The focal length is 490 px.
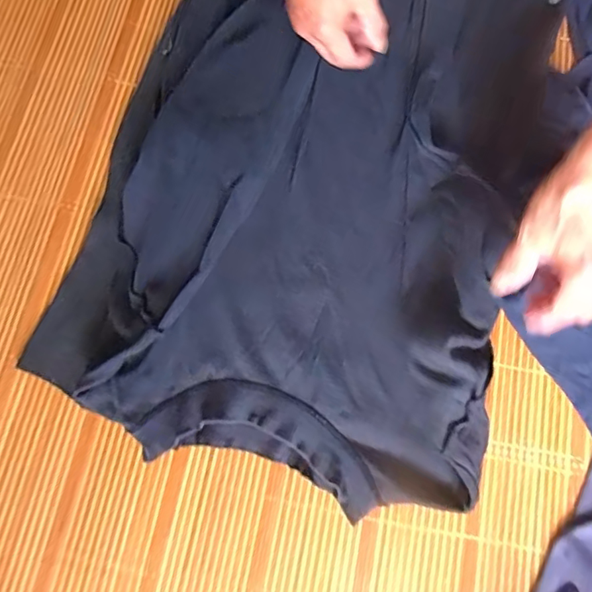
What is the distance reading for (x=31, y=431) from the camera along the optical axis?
507 millimetres

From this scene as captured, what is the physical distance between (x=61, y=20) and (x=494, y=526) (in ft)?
2.227

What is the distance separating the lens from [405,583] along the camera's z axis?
461 mm

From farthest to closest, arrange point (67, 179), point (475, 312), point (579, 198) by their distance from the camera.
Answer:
point (67, 179)
point (475, 312)
point (579, 198)

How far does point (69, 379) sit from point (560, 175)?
45.2 cm

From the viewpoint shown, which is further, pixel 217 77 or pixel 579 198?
pixel 217 77

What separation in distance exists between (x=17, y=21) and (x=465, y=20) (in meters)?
0.509

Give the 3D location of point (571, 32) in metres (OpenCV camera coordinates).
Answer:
(0.304, -0.290, 0.469)

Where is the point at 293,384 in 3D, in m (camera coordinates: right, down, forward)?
(0.001, 0.073, 0.471)

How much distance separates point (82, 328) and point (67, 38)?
328mm

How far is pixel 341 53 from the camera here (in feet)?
1.432

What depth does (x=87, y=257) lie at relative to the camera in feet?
1.665

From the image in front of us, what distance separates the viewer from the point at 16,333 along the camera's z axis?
519mm

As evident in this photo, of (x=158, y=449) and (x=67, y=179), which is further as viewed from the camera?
(x=67, y=179)

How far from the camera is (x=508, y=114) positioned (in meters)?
0.459

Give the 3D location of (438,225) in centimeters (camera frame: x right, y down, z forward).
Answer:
(13.5, -6.8, 44.6)

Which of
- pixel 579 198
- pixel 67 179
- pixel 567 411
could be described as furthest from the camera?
pixel 67 179

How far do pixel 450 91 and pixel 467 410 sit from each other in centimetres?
31.4

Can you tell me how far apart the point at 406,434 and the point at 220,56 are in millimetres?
405

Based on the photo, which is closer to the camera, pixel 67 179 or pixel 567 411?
pixel 567 411

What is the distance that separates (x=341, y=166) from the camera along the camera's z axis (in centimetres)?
49.2

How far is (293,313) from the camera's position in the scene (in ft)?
1.572

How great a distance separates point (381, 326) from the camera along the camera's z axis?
463mm
